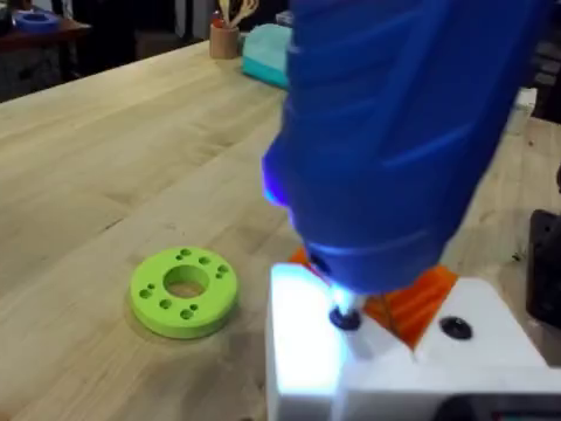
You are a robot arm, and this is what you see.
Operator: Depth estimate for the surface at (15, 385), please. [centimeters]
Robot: 27.5
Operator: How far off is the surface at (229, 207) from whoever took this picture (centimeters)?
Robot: 47.2
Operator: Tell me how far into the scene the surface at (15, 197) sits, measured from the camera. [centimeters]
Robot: 42.8
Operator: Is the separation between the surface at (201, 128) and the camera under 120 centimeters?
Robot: Yes.
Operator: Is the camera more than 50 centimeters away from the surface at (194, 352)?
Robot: No.
